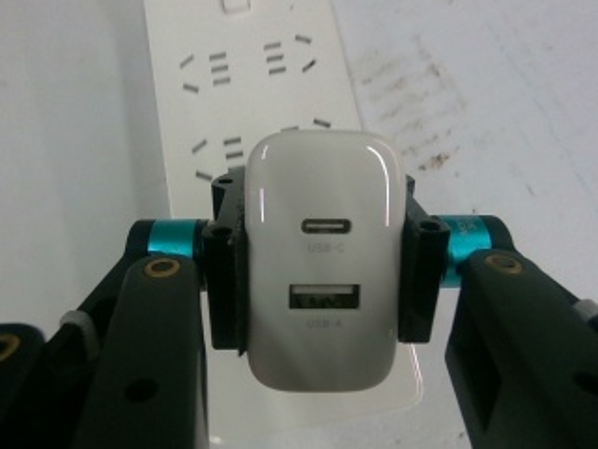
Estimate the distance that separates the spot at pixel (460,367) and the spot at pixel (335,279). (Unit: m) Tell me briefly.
Roughly 0.030 m in a straight line.
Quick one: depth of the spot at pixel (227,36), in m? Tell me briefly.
0.185 m.
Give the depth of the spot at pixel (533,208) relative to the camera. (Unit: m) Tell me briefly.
Close to 0.201 m.
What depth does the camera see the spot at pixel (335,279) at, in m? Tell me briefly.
It's roughly 0.093 m from the lens.
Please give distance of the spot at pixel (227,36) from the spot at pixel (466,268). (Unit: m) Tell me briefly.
Looks like 0.157 m.
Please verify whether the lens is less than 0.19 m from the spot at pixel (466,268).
yes
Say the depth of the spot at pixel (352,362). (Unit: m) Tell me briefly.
0.096 m or so.
